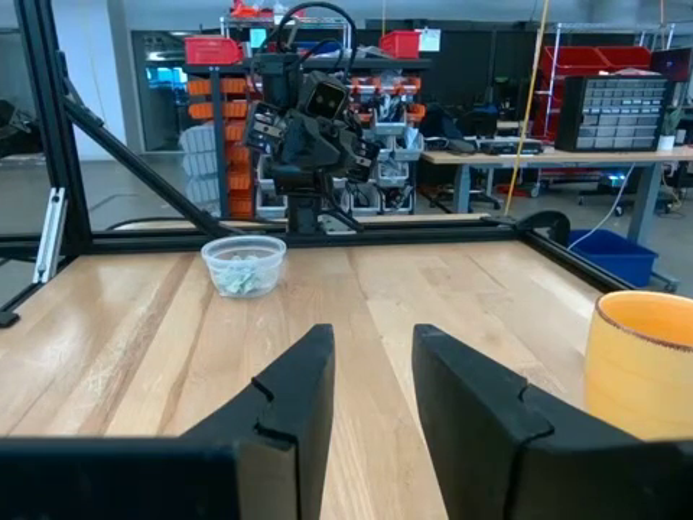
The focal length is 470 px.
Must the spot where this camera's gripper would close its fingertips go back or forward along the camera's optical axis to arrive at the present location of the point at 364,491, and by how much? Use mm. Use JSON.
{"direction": "forward", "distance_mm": 186}

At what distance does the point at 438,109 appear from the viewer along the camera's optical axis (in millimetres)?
2433

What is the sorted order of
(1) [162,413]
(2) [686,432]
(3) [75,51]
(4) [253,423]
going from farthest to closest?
(3) [75,51] → (1) [162,413] → (2) [686,432] → (4) [253,423]

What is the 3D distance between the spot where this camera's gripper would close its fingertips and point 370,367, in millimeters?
331

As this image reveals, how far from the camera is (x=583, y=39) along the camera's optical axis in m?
4.31

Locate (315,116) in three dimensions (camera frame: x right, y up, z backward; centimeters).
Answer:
(-4.1, 18.4, -59.9)

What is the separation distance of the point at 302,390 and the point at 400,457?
0.28 meters

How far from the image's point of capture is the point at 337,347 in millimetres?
465

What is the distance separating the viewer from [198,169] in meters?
2.65

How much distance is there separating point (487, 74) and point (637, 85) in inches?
67.04

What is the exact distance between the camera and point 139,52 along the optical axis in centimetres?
470.3

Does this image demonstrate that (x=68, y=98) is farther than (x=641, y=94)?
No

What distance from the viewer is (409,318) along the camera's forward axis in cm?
52.7

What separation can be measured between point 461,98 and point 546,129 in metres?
1.09

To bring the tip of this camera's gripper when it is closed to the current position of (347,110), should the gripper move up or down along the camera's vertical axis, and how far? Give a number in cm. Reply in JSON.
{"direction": "up", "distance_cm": 22.1}

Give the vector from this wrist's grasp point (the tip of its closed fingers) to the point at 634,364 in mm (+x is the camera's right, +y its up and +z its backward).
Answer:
(169, -45, -180)

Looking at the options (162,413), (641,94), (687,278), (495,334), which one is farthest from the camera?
(687,278)

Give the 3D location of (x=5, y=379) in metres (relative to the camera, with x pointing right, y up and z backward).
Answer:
(-0.306, -0.107, -0.400)

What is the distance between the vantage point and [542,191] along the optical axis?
4.63m

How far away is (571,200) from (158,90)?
422.6 centimetres

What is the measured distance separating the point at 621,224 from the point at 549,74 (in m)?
1.24

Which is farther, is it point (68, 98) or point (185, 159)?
point (185, 159)

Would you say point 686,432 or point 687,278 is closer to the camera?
point 686,432

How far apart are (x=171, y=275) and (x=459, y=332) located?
1.294 ft

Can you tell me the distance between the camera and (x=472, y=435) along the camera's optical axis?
0.241 ft

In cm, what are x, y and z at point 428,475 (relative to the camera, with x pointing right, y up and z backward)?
(5.4, -14.3, -31.0)

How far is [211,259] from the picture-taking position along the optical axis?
560 millimetres
